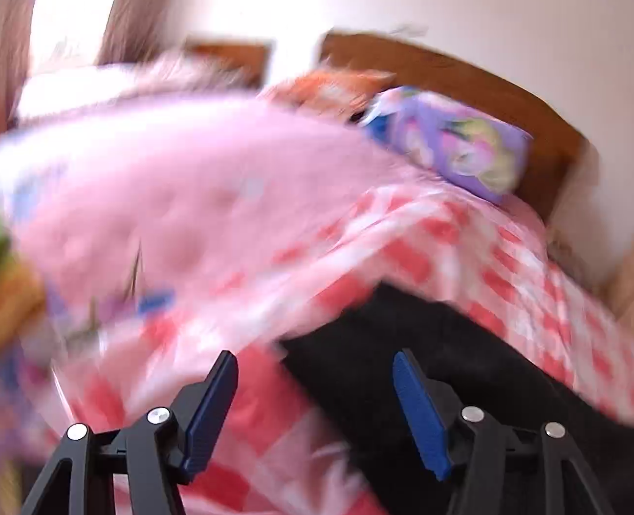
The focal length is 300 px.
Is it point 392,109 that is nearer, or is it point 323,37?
point 392,109

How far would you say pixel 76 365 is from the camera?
0.192 metres

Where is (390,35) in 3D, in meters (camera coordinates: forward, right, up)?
(1.548, 0.478, 1.479)

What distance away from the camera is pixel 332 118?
1.359 metres

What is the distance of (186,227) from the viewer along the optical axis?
1.426ft

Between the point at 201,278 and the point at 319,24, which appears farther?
the point at 319,24

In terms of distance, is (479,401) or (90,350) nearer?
(479,401)

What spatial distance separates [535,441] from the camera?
2.23 inches

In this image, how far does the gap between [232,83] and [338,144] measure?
1808 millimetres

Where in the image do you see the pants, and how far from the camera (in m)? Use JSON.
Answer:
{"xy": [440, 350], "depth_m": 0.198}

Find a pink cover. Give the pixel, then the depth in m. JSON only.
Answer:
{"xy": [195, 180], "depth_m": 0.562}

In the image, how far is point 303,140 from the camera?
0.942m

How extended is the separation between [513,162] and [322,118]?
874 mm

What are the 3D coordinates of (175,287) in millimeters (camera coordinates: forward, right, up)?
(340, -174, -34)

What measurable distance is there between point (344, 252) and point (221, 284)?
16.4 cm

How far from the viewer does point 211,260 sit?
0.394 metres

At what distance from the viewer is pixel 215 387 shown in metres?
0.088

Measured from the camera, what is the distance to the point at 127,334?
20.9 centimetres

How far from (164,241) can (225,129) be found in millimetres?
622

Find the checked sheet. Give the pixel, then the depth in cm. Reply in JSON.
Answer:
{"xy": [270, 422], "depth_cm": 15.3}
